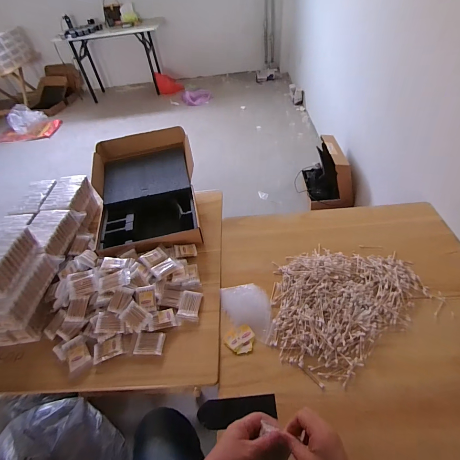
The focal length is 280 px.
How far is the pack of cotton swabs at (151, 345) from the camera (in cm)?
75.9
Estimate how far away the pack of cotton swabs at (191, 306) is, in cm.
82.8
